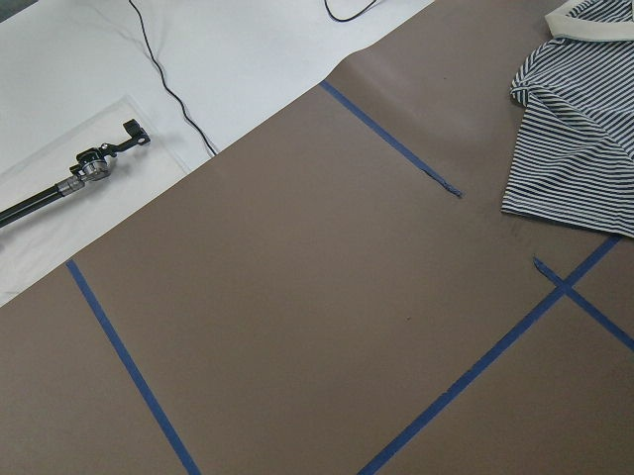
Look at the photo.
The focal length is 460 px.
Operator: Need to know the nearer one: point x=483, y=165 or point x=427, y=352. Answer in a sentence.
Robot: In this photo, of point x=483, y=165 and point x=427, y=352, the one closer to the camera is point x=427, y=352.
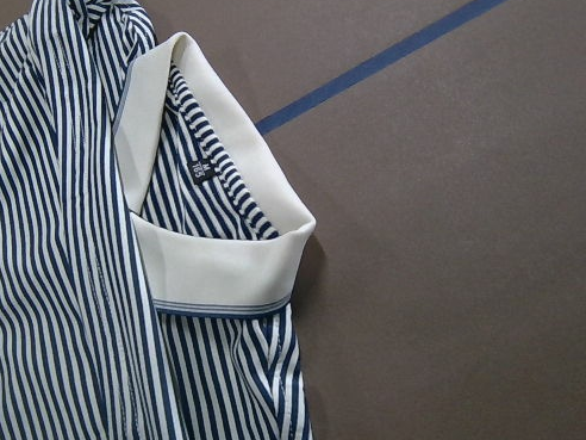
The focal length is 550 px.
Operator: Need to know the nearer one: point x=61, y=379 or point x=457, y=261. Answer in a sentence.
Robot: In this photo, of point x=61, y=379 and point x=457, y=261, the one closer to the camera is point x=457, y=261.
